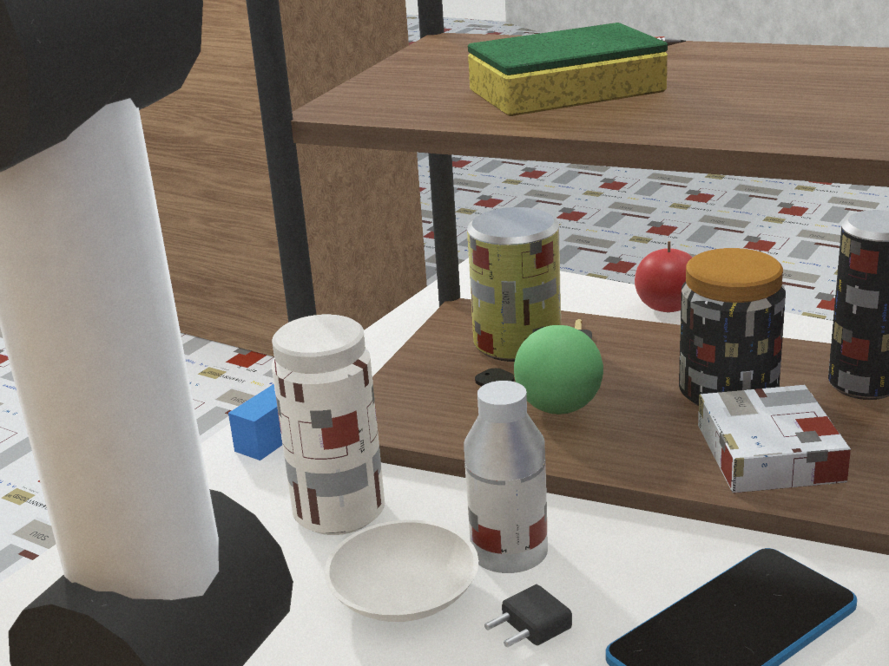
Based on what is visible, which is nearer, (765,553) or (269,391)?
(765,553)

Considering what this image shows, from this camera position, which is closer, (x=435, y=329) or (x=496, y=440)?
(x=496, y=440)

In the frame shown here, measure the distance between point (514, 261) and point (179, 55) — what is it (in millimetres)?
575

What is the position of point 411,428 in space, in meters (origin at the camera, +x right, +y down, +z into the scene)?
(-0.024, 0.072, 0.912)

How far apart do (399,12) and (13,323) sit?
253.6 centimetres

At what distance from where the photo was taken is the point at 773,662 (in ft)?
2.218

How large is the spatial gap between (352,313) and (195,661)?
2.455 m

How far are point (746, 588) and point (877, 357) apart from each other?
246 mm

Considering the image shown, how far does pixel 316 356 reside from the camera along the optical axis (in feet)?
2.485

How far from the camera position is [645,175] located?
390.5 cm

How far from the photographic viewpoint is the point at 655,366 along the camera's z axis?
38.42 inches

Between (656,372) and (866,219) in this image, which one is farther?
(656,372)

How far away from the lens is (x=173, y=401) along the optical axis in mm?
428

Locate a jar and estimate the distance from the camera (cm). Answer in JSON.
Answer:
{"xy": [328, 423], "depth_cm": 77.6}

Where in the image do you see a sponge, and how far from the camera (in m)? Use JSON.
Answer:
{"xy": [567, 68], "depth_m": 0.778}

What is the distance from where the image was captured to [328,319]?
0.800 meters

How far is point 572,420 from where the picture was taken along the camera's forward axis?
0.909 metres

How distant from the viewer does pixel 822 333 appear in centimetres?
104.1

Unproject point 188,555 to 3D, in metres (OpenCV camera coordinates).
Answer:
(-0.094, 0.082, 0.450)
